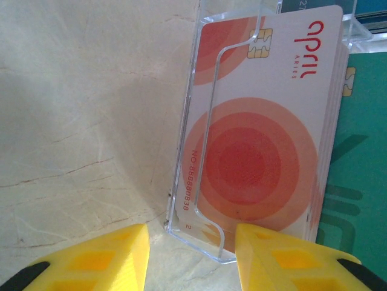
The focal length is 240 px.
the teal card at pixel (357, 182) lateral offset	Right by 0.060 metres.
